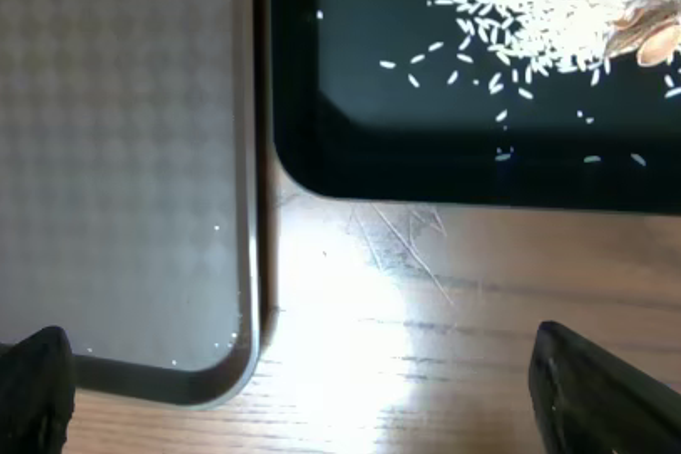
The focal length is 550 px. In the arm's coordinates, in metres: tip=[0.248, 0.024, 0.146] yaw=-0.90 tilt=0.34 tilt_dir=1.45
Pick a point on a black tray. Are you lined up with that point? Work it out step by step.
Black tray: at (380, 139)
Going straight down, the gripper lands at: (366, 208)
Error right in the image ≈ 0.002 m
Error up in the image ≈ 0.022 m
Image right, in the arm's axes = (cos(yaw), sin(yaw)) = (cos(-0.90), sin(-0.90)) = (0.622, -0.783)
Image up, in the arm's axes = (-sin(yaw), cos(yaw)) = (0.783, 0.622)
Move = error right × image right + error up × image up = 0.002 × (0.622, -0.783) + 0.022 × (0.783, 0.622) = (0.018, 0.012) m
Target = tip + move = (0.248, 0.024) + (0.018, 0.012) = (0.266, 0.036) m
Length of the move = √(0.018² + 0.012²) = 0.022 m
Lined up (within 0.02 m)? 0.022 ≥ 0.02, so no
